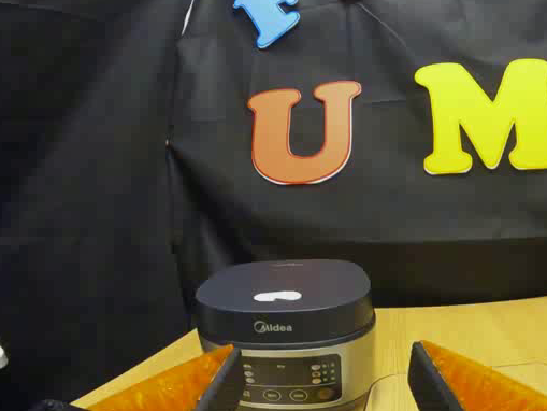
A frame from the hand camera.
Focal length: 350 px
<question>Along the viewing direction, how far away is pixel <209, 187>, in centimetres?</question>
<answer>about 93.8 cm</answer>
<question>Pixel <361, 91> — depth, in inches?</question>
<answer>about 30.2 in</answer>
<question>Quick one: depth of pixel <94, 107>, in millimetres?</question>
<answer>about 843 mm</answer>
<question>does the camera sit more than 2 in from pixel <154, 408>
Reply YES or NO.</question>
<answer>YES</answer>
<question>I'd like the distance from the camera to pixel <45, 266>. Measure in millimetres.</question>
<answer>about 736 mm</answer>
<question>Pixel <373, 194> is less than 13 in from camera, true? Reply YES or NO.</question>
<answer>NO</answer>
